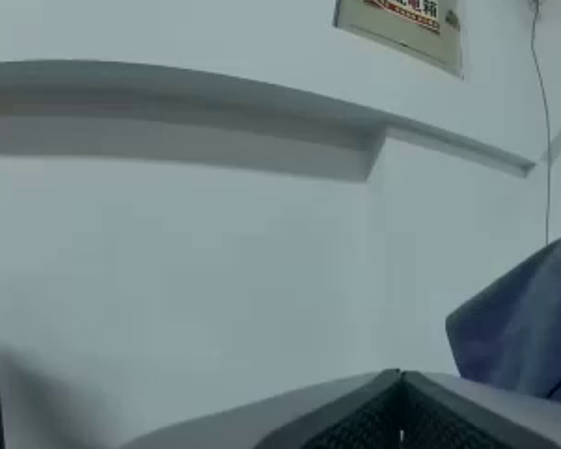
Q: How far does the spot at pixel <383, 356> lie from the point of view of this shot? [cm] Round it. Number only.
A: 68
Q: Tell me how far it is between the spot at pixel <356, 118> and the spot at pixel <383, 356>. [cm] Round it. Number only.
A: 65
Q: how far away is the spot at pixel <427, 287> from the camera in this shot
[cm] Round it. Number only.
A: 70
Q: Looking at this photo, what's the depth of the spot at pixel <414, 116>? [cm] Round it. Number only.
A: 65
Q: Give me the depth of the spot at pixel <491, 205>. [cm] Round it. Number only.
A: 75
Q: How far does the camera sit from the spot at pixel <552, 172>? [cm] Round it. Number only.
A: 73
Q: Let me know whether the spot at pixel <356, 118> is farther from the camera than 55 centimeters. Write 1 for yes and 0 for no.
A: 1
